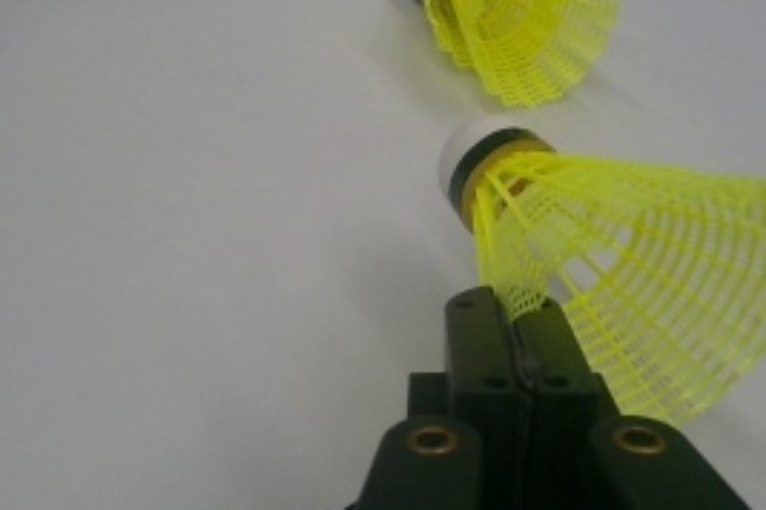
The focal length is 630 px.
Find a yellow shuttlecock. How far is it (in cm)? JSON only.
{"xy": [523, 7], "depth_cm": 25.2}
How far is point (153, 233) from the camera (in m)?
0.170
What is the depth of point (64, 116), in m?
0.194
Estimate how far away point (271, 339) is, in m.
0.154
